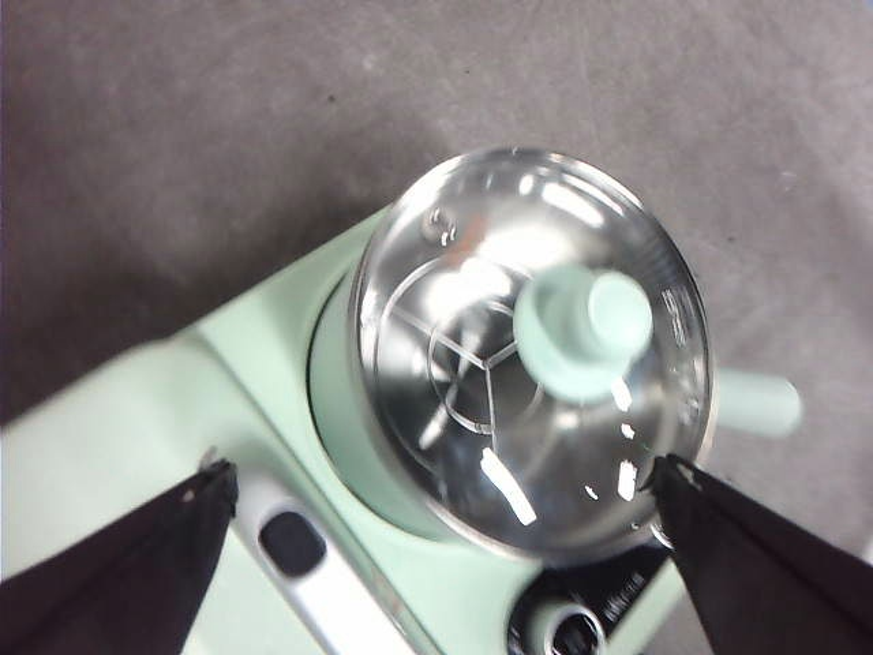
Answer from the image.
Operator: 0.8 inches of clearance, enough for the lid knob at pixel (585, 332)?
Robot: no
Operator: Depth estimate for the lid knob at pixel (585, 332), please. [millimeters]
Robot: That's 203 millimeters.
